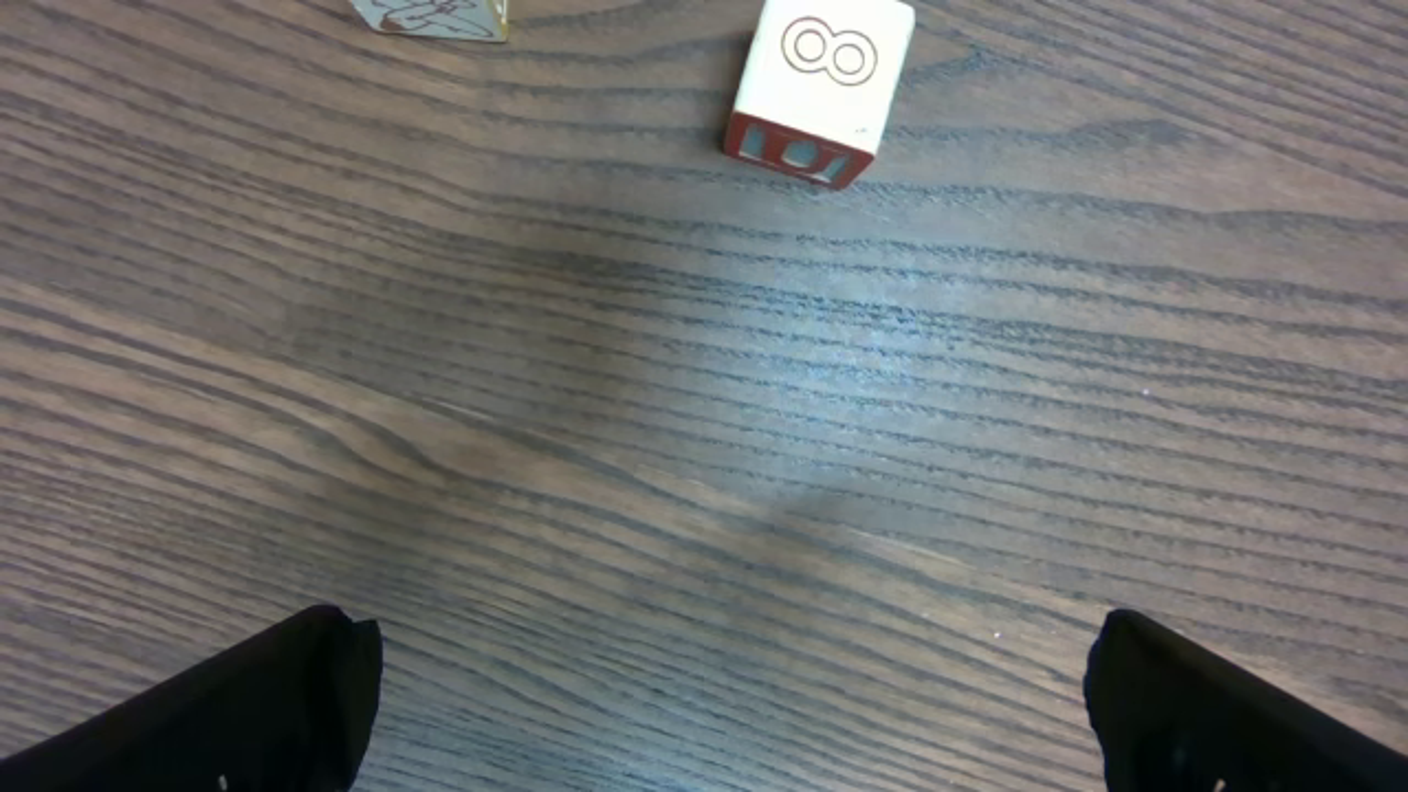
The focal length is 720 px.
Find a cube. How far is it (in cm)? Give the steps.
Pixel: (828, 51)
Edge pixels: (749, 60), (890, 102)
Size in the image = √((890 - 749)² + (102 - 60)²) = 147 px
Actual size ≈ 2.9 cm
Distance from the camera = focal length × actual size / size in the image = 720 × 2.9 / 147 = 14.2 cm
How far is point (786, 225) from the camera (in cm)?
17.2
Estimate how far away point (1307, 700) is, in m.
0.183
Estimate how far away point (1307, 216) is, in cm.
18.0
